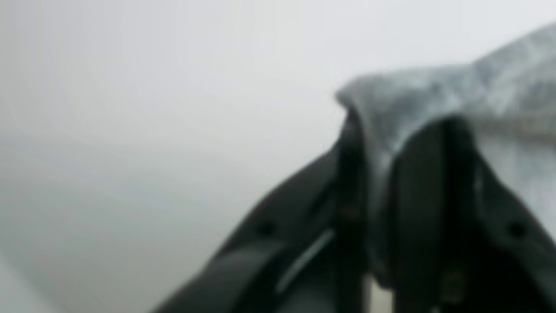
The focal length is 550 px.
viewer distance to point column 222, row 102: 53.3cm
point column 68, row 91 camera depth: 54.8cm
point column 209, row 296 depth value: 7.4cm
